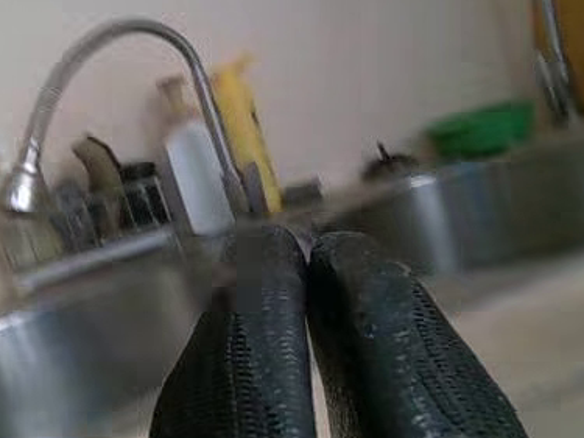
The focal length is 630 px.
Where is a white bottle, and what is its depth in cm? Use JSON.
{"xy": [193, 164], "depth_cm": 73.4}
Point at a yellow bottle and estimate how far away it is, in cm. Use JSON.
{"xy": [235, 102], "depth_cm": 75.9}
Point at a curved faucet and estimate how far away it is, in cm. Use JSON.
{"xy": [558, 77], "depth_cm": 80.7}
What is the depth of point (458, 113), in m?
0.860
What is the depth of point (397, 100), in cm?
84.3
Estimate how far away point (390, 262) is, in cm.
8.2
